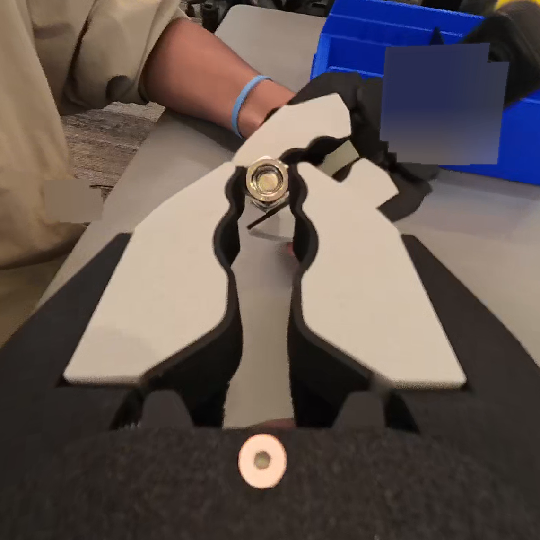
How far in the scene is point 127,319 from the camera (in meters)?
0.07

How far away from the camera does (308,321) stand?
7.6cm

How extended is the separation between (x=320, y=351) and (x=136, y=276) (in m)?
0.04

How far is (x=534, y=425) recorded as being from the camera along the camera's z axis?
6.3cm

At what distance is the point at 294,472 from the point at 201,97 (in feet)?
1.24

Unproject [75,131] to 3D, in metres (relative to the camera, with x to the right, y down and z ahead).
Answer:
(-0.800, -0.572, 1.479)

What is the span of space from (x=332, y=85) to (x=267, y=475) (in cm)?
19.9

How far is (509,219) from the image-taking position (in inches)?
14.94

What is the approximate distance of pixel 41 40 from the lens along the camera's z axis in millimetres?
324

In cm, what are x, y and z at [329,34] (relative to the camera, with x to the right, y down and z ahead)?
(8.4, -32.7, 47.8)

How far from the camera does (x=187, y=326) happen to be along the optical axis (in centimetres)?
7.5

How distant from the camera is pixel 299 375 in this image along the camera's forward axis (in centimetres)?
8.1

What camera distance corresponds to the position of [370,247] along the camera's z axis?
91 millimetres

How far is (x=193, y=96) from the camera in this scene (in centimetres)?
36.7

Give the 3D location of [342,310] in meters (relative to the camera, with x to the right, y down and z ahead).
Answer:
(0.014, 0.007, 0.078)
